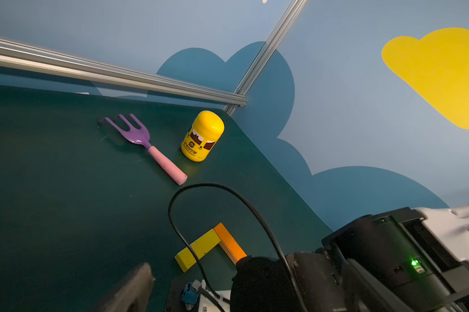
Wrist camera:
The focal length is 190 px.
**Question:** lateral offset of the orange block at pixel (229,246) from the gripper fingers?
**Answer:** Just about 1.3 in to the left.

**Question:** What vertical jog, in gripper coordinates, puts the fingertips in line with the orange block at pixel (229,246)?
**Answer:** Move 9.0 in down.

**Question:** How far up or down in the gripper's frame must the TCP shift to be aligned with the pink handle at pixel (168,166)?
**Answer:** It's 4.5 in down.

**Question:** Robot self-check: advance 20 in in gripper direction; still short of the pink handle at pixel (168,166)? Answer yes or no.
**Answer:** No

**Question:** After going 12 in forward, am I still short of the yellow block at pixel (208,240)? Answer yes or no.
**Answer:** No

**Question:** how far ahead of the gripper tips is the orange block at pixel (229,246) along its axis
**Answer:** 7.5 in.

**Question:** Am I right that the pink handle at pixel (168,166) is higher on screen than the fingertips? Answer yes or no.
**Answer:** Yes.

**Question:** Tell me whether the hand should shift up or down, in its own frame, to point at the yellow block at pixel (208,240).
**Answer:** Shift down.

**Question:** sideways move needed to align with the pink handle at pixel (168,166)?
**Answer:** 6.3 in to the left.

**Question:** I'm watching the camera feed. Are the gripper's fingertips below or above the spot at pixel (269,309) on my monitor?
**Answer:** In the picture, the gripper's fingertips are above the spot at pixel (269,309).

